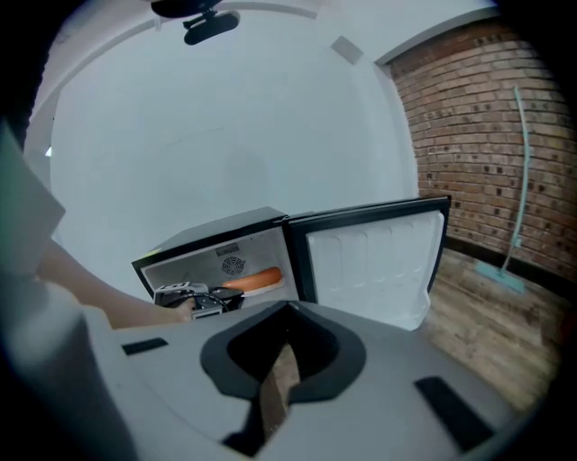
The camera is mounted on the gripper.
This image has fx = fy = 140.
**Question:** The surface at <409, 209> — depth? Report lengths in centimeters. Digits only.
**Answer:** 22.6

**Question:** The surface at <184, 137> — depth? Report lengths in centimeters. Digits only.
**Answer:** 44.4

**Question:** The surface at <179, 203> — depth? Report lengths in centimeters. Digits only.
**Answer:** 50.6

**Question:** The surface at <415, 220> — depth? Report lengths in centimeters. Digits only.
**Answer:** 23.2

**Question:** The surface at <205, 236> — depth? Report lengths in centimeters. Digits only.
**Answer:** 27.2

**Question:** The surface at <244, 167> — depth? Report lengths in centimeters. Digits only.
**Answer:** 56.6

